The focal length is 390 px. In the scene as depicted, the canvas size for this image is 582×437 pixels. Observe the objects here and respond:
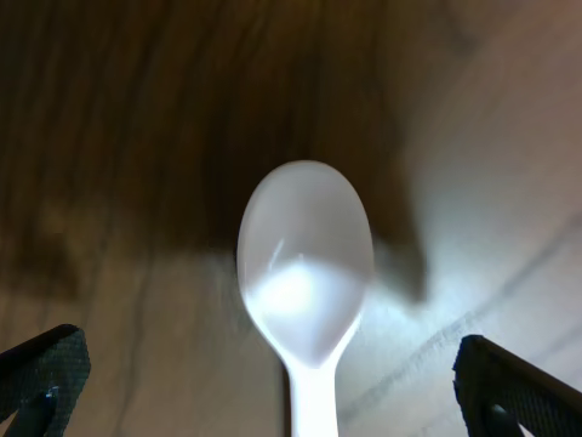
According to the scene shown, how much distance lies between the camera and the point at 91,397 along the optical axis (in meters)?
0.117

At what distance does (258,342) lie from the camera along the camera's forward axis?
111mm

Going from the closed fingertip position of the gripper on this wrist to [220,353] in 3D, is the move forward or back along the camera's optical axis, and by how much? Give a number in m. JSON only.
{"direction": "forward", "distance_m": 0.018}

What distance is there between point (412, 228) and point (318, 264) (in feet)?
0.085

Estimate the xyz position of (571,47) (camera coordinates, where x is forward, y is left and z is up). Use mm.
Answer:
(85, -59, 36)

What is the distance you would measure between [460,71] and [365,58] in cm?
2.1

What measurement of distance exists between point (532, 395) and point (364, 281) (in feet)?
0.131

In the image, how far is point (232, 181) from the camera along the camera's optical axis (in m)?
0.093

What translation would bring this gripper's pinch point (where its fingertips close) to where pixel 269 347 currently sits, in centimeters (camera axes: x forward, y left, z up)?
(1.7, 0.0, -0.2)

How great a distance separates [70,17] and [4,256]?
0.204 feet

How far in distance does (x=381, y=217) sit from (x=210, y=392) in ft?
0.241

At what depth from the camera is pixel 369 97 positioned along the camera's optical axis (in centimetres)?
8.7

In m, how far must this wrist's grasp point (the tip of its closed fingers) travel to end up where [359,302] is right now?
0.027

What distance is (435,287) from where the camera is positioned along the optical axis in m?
0.107

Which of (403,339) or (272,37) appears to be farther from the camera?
(403,339)

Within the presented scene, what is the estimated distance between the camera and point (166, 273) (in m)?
0.101

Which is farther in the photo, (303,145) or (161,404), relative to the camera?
(161,404)

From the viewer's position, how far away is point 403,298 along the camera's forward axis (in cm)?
10.8

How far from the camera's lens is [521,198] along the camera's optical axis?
0.321 feet

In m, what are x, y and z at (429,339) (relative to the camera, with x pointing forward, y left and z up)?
(0.114, -0.039, -0.034)

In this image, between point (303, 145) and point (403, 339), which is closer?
point (303, 145)

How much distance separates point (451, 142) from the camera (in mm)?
92

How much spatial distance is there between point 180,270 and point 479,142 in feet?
0.258

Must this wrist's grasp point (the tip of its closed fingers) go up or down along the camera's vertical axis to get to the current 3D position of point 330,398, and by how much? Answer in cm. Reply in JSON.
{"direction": "down", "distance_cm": 1.8}

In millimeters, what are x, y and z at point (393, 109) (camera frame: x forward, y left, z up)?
(88, -23, 24)
